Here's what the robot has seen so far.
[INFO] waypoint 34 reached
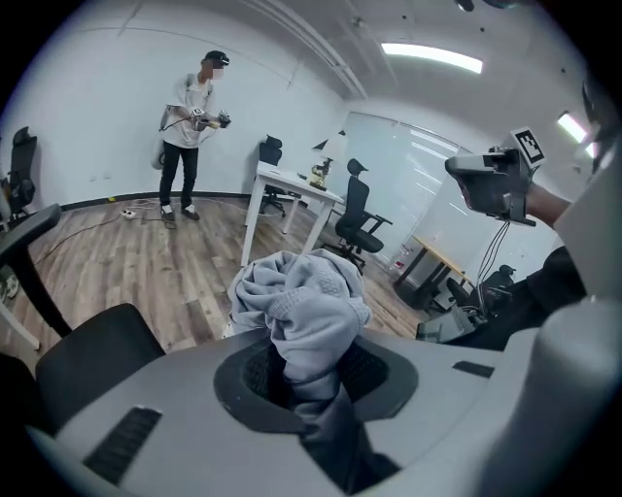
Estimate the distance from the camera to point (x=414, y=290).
Relative to the camera, point (x=414, y=290) sits at a depth of 2.02 metres.

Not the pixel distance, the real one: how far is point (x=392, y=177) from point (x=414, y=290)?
In the real scene, point (x=392, y=177) and point (x=414, y=290) are separated by 1.93 metres, point to point.

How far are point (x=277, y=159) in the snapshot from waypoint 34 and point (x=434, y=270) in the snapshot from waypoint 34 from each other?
Going straight from point (x=277, y=159) in the snapshot from waypoint 34 to point (x=434, y=270) in the snapshot from waypoint 34 covers 3.15 metres.

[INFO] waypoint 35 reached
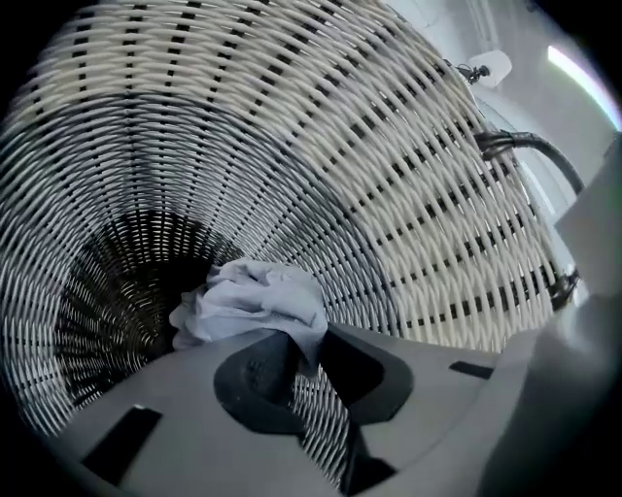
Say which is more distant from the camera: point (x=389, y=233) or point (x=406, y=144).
Between point (x=406, y=144) and point (x=389, y=233), the one that lies farther from the camera is point (x=389, y=233).

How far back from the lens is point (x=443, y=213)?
The photo places point (x=443, y=213) at a depth of 0.09 metres.

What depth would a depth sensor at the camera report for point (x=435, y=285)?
The z-distance from the camera to point (x=435, y=285) is 0.10 metres.

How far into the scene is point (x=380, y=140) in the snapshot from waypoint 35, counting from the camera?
Along the camera's viewing axis, point (x=380, y=140) in the snapshot from waypoint 35 is 0.09 metres out.

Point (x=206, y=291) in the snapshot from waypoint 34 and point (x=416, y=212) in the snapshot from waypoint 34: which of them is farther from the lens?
Of point (x=206, y=291) in the snapshot from waypoint 34 and point (x=416, y=212) in the snapshot from waypoint 34, the one farther from the camera is point (x=416, y=212) in the snapshot from waypoint 34.

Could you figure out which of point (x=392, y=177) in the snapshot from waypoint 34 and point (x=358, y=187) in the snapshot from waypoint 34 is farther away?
Comparing how far point (x=392, y=177) in the snapshot from waypoint 34 and point (x=358, y=187) in the snapshot from waypoint 34 are from the camera, the farther is point (x=392, y=177) in the snapshot from waypoint 34.

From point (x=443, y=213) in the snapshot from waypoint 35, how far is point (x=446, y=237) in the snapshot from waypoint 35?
The straight-line distance between point (x=443, y=213) in the snapshot from waypoint 35 and point (x=446, y=237) in the snapshot from waypoint 35 is 0.02 metres.

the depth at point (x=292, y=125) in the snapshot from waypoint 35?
From where the picture was taken, point (x=292, y=125) in the snapshot from waypoint 35 is about 0.09 metres away.

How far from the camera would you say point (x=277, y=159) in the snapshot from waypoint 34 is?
The photo places point (x=277, y=159) in the snapshot from waypoint 34 at a depth of 2.21 metres.

